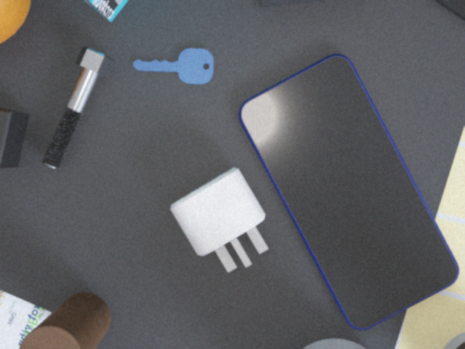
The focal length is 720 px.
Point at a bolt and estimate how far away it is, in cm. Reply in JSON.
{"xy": [78, 102], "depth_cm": 42.7}
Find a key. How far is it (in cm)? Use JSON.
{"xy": [184, 66], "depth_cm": 43.8}
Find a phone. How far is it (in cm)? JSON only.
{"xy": [349, 192], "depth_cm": 43.5}
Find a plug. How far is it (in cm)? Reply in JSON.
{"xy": [221, 217], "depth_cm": 41.1}
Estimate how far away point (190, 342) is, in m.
0.447
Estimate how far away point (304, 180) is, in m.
0.435
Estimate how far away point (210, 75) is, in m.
0.438
